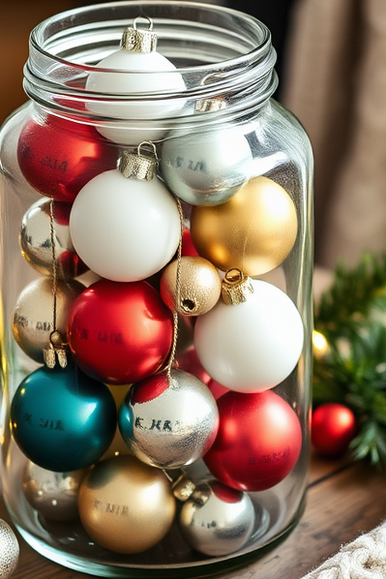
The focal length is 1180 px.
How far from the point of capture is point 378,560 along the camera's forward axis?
485 millimetres

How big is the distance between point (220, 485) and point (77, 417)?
0.08m

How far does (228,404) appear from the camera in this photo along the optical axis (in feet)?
1.69

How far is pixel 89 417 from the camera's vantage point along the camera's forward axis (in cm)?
50

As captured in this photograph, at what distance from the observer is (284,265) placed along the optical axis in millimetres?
533

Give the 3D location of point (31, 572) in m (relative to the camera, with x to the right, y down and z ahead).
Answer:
(-0.07, 0.13, 0.55)

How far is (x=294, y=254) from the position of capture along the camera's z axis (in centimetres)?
53

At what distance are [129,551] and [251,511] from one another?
0.06 metres

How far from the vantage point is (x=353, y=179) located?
3.71 ft

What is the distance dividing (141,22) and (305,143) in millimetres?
93

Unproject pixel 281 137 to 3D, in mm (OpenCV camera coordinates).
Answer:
(39, -67, 521)

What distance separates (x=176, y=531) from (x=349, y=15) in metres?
0.70

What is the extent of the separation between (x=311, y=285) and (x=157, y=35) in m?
0.14

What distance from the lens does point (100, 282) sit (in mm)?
500

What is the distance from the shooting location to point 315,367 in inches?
26.0

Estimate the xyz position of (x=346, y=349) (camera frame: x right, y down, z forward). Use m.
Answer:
(0.10, 0.04, 0.75)

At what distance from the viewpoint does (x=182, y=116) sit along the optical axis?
1.54 ft

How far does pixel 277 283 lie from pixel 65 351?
101 millimetres
